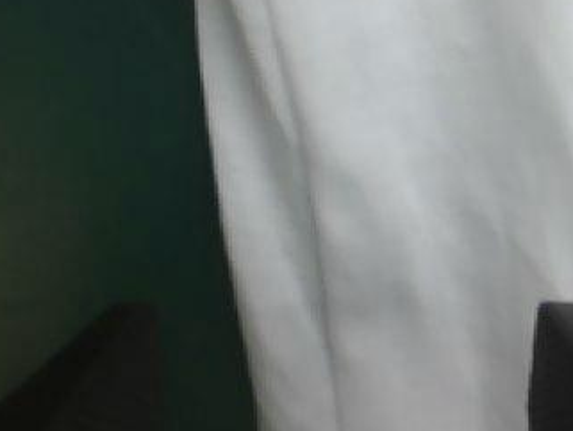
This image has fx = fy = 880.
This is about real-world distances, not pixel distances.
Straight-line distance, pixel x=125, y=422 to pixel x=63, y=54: 0.069 meters.
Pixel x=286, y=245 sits 0.154 meters from the camera.
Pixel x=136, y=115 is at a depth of 0.151 meters.
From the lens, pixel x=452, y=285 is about 0.154 meters away.
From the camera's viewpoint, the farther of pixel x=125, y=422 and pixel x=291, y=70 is pixel x=291, y=70.
